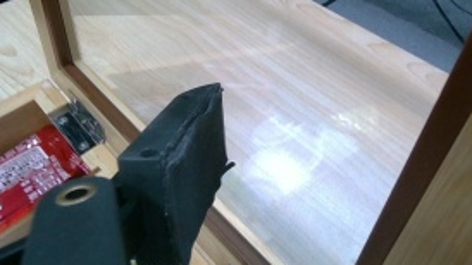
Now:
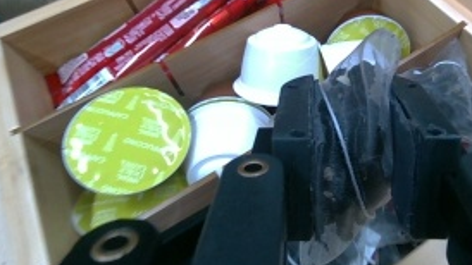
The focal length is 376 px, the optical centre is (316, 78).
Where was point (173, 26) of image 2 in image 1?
out of view
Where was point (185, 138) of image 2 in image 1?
out of view
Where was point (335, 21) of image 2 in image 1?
hidden
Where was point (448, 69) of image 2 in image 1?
out of view
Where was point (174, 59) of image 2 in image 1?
out of view
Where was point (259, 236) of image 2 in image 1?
on the gripper
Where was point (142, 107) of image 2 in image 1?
out of view
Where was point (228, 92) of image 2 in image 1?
out of view
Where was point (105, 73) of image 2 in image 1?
out of view
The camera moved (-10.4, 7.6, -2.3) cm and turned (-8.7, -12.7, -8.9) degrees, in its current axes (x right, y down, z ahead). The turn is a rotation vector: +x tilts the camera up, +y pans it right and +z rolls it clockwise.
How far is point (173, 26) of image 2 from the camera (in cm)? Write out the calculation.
Same point in image 1: out of view, so can't triangulate
Estimated depth ≈ 21.6 cm
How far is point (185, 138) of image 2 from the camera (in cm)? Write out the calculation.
Same point in image 1: out of view, so can't triangulate
Estimated depth ≈ 17.5 cm
